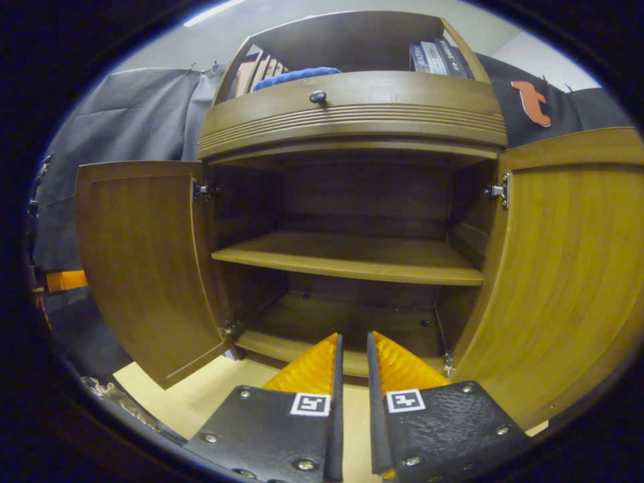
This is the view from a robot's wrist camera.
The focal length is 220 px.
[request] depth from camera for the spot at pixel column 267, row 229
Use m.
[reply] 0.598 m
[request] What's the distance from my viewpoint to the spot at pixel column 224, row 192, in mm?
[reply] 423 mm
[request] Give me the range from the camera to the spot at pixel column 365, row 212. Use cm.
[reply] 56.6 cm
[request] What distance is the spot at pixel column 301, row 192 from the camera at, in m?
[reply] 0.611 m
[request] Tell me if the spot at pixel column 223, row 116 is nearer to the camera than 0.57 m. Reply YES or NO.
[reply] YES
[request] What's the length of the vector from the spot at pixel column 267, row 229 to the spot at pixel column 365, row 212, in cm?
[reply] 27.6 cm
